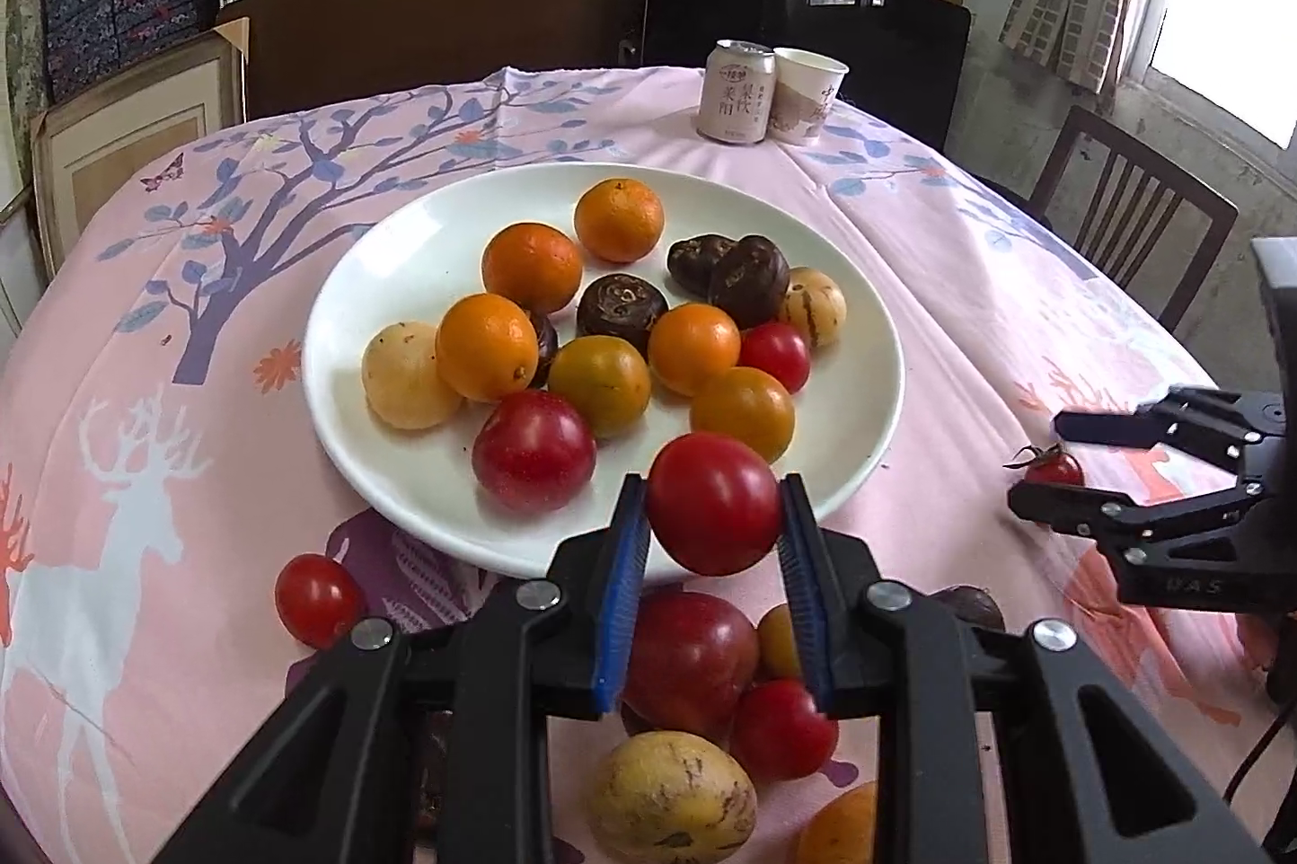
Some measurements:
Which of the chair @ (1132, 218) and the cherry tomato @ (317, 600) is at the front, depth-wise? The cherry tomato sits closer.
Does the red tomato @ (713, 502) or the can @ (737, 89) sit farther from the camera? That's the can.
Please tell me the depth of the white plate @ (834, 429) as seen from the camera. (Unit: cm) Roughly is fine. Looks like 22 cm.
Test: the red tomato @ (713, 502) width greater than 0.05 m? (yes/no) no
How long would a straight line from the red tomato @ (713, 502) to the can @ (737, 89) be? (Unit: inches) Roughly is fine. It comes to 17 in.
